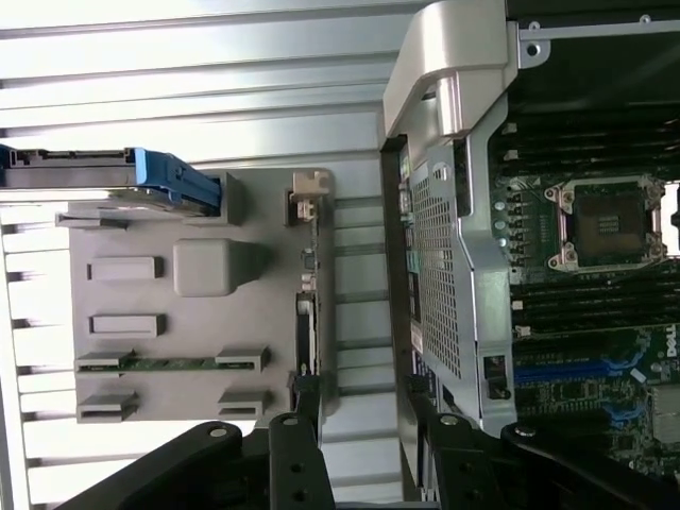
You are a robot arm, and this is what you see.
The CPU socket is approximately 0.08 m in width.
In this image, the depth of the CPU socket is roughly 0.33 m.
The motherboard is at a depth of 0.33 m.
